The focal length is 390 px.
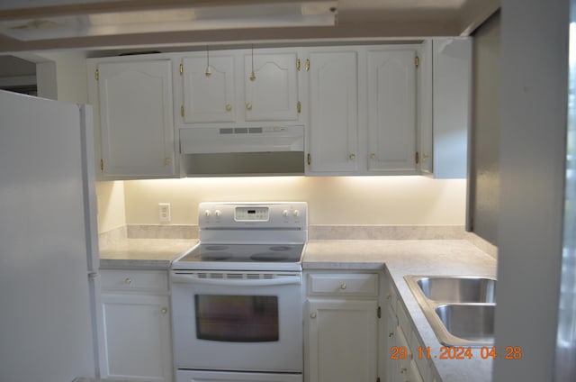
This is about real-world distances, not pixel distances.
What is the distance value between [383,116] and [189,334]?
5.80ft

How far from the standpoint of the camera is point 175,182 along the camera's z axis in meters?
2.89

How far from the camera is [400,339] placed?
1.75m

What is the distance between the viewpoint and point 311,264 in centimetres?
223

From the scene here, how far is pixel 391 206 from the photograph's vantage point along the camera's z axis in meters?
2.76

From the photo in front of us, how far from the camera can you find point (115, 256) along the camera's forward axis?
242 centimetres

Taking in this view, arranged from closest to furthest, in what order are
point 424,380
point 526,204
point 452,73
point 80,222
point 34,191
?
1. point 526,204
2. point 34,191
3. point 80,222
4. point 424,380
5. point 452,73

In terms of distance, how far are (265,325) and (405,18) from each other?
199cm

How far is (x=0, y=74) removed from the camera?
9.07 ft

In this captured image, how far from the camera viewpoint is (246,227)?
275 centimetres

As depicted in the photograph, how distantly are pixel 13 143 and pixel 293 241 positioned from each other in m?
2.09

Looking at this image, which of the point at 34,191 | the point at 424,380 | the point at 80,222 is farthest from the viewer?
the point at 424,380

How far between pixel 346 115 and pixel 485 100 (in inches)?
71.4

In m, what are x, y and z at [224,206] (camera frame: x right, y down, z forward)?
(-0.45, 0.11, 2.75)

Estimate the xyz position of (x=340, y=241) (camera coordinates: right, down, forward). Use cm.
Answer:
(37, 36, 273)

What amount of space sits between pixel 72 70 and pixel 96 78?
0.15 m

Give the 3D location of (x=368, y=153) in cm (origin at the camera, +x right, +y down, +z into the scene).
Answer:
(51, -23, 246)

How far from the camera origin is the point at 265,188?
2809 millimetres

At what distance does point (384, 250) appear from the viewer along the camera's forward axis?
2.44 meters

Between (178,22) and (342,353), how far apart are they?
2151 millimetres

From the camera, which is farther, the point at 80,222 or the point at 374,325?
the point at 374,325

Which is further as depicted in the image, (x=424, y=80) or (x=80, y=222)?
(x=424, y=80)
